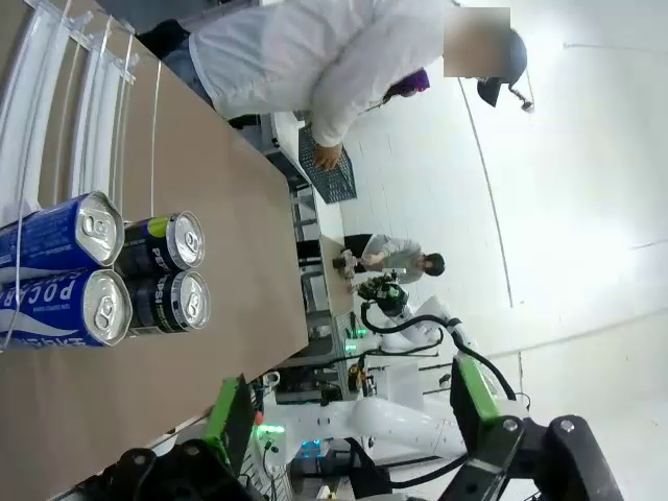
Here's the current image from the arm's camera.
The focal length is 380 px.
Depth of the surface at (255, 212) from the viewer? The surface at (255, 212) appears at a camera distance of 37.3 in.
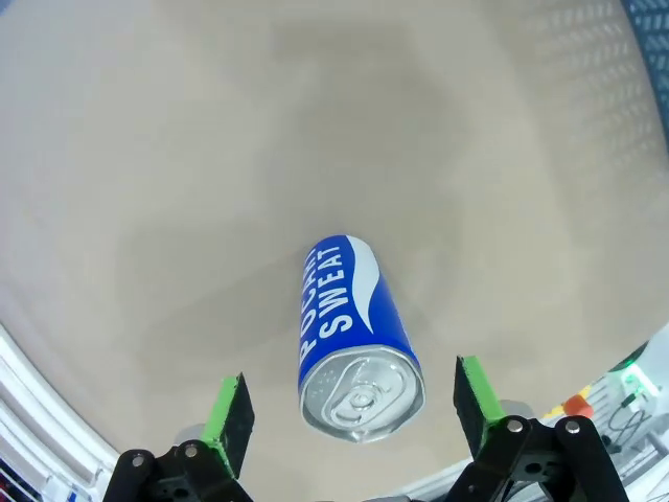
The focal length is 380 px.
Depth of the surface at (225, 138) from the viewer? The surface at (225, 138) appears at a camera distance of 8.7 in.
